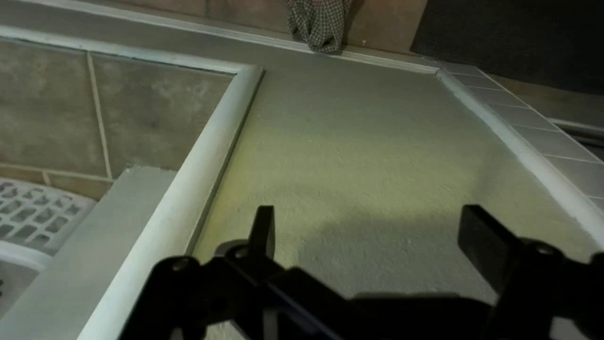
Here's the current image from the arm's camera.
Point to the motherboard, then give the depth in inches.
No motherboard in view.
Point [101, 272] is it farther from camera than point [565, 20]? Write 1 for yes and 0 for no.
0
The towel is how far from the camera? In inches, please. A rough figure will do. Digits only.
37
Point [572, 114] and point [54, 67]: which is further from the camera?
point [572, 114]
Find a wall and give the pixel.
[349, 156]
